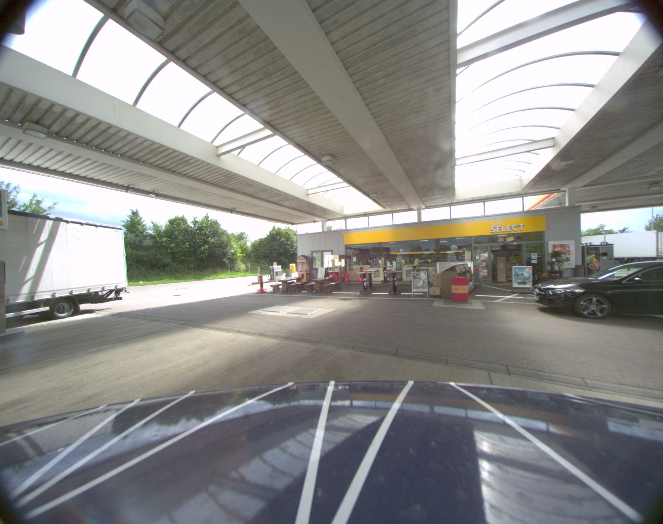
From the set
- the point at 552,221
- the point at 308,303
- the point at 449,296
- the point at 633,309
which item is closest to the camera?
the point at 633,309

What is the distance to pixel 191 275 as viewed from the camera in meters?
28.7

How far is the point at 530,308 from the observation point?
8.01 meters

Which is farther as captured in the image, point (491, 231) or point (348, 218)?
point (348, 218)

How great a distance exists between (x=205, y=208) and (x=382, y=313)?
11.2 metres

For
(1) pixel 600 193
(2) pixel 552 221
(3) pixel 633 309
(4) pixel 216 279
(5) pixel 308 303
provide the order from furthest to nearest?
(4) pixel 216 279 > (1) pixel 600 193 > (2) pixel 552 221 > (5) pixel 308 303 > (3) pixel 633 309

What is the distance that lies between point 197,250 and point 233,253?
17.4 ft

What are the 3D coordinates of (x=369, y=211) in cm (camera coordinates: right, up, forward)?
(250, 358, 1579)

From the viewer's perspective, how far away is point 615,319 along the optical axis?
5825 millimetres

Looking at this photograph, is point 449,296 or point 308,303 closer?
point 449,296

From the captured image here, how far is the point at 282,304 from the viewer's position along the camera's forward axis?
1054 cm

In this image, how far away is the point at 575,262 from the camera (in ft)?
37.7

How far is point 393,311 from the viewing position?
8035 mm

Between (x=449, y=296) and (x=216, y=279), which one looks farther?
(x=216, y=279)

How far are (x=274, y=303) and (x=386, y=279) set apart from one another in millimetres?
7883

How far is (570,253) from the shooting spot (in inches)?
454

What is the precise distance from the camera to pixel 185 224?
3083cm

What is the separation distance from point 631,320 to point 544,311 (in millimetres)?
1785

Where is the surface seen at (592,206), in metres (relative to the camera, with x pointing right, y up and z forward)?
(17.97, 4.04, 16.14)

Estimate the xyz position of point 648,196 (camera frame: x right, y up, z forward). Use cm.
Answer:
(1851, 398, 1364)

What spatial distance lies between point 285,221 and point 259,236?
89.9 ft

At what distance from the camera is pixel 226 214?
47.1 feet

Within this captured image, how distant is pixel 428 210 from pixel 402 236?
7.54ft
